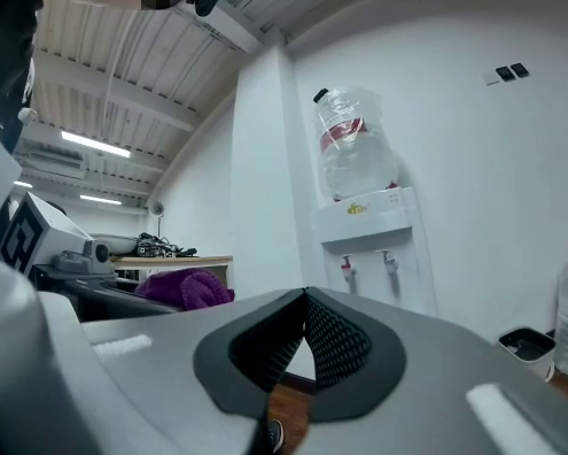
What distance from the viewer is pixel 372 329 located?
0.06 metres

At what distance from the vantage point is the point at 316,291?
103mm

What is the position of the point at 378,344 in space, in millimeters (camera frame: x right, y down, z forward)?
(32, 43, 52)

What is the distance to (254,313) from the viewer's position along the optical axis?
81 mm

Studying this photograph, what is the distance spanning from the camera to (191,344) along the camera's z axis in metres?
0.06

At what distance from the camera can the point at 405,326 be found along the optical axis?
58 millimetres

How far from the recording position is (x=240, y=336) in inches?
2.55

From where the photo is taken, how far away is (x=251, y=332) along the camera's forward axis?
69mm

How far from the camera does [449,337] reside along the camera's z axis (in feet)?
0.14

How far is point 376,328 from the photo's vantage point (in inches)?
2.40

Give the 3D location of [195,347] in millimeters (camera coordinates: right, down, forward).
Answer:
(-33, 44, 55)
